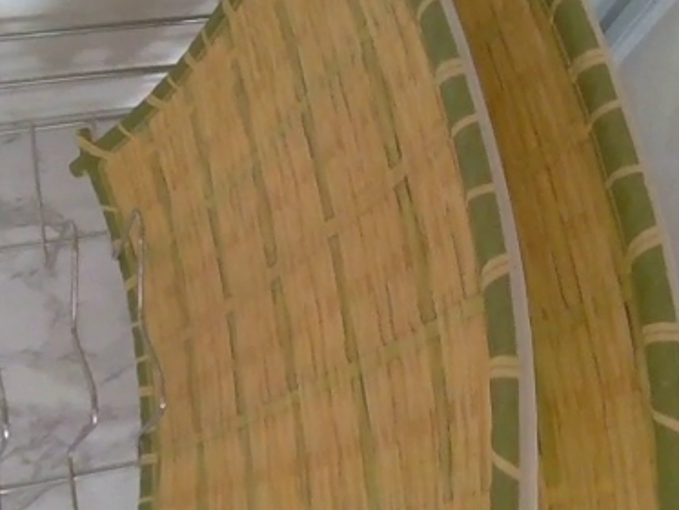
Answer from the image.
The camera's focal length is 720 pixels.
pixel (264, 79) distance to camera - 244 mm.
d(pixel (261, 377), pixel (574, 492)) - 110 mm.
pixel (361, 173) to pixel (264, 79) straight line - 66 mm.
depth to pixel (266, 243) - 243 mm.
